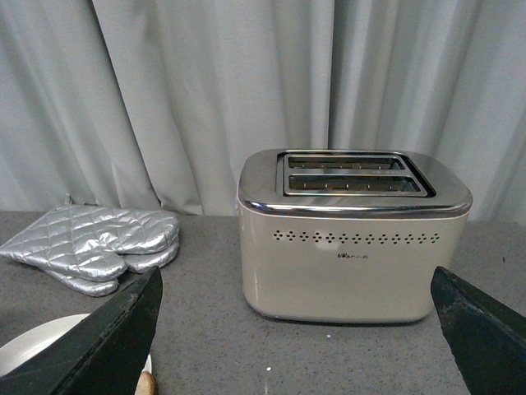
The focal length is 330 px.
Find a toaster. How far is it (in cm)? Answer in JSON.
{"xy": [348, 232], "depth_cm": 32.6}
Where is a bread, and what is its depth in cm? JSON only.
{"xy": [149, 382], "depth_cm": 31.7}
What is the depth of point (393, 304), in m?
0.379
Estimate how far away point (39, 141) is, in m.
0.568
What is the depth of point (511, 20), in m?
0.461
